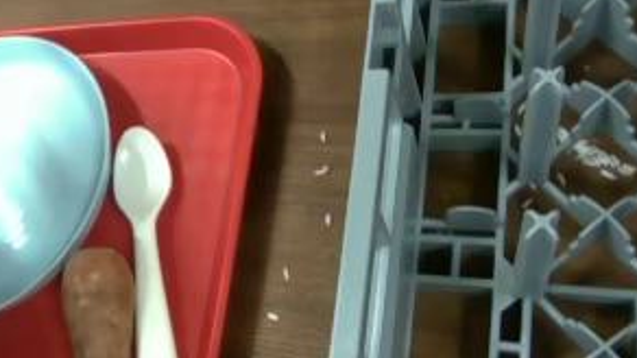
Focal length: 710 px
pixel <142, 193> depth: 37.0 centimetres
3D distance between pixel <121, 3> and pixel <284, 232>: 19.5 centimetres
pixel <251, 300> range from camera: 34.6 centimetres
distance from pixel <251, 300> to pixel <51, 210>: 13.2 centimetres
